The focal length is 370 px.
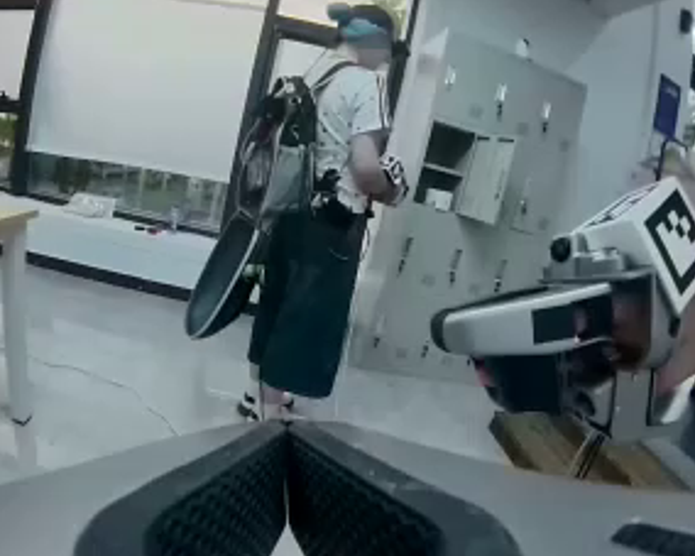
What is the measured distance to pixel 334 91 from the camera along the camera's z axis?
0.939 meters

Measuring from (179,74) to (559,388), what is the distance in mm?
2559

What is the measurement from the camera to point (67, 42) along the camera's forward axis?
1.786 m

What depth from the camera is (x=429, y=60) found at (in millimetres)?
1756

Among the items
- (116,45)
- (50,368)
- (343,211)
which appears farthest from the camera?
(116,45)

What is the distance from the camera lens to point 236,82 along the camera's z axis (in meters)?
2.088

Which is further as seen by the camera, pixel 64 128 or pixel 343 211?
pixel 64 128

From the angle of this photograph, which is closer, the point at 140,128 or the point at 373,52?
the point at 373,52

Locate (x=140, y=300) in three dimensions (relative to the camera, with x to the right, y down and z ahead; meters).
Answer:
(-1.228, 0.149, 1.981)

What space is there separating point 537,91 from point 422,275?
113.6cm

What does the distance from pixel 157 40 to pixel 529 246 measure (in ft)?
8.548

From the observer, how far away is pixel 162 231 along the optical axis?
2153 millimetres

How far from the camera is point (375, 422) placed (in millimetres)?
1600

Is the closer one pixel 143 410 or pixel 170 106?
pixel 143 410

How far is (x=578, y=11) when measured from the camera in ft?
6.671

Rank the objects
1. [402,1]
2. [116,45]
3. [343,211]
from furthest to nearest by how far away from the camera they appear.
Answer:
1. [402,1]
2. [116,45]
3. [343,211]

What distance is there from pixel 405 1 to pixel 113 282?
272.1 cm

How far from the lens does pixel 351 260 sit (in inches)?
43.28

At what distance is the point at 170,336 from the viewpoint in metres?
1.734

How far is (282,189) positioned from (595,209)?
7.374ft

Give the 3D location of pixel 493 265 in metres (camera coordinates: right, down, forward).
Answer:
(0.779, -0.059, 1.962)

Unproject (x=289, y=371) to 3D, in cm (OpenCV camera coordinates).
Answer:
(-18.2, 30.7, 118.3)

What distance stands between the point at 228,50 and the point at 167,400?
2.092m
